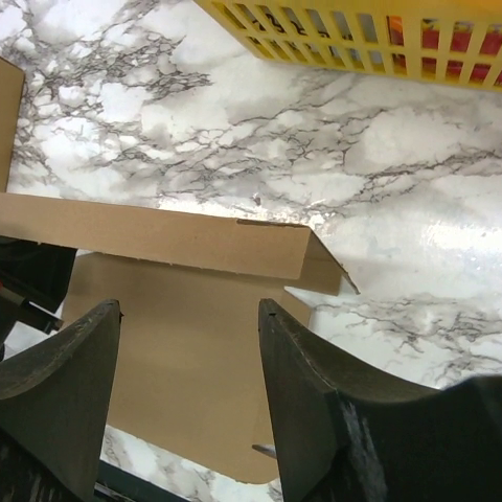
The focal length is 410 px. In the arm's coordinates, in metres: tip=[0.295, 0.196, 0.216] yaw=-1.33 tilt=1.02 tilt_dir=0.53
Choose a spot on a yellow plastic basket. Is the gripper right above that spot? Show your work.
Yellow plastic basket: at (477, 44)
Spot straight below the gripper: (302, 295)
Offset right in the image ≈ 0.113 m
Offset up in the image ≈ 0.131 m
Image right, in the arm's axes = (cos(yaw), sin(yaw)) = (cos(-1.33), sin(-1.33)) = (0.238, -0.971)
Image up, in the arm's axes = (-sin(yaw), cos(yaw)) = (0.971, 0.238)
Move = offset right × image right + offset up × image up = 0.113 × (0.238, -0.971) + 0.131 × (0.971, 0.238) = (0.154, -0.079) m
Goal = tip + move = (0.295, 0.196) + (0.154, -0.079) = (0.449, 0.117) m
Length of the move = √(0.154² + (-0.079)²) = 0.173 m
Lined up (within 0.02 m)? 0.173 ≥ 0.02, so no
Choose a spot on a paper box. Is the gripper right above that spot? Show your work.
Paper box: at (188, 277)
Spot straight below the gripper: (302, 295)
Offset right in the image ≈ -0.101 m
Offset up in the image ≈ 0.016 m
Image right, in the arm's axes = (cos(yaw), sin(yaw)) = (cos(-1.33), sin(-1.33)) = (0.238, -0.971)
Image up, in the arm's axes = (-sin(yaw), cos(yaw)) = (0.971, 0.238)
Move = offset right × image right + offset up × image up = -0.101 × (0.238, -0.971) + 0.016 × (0.971, 0.238) = (-0.009, 0.102) m
Goal = tip + move = (0.295, 0.196) + (-0.009, 0.102) = (0.286, 0.298) m
Length of the move = √((-0.009)² + 0.102²) = 0.102 m
Lined up (within 0.02 m)? 0.102 ≥ 0.02, so no
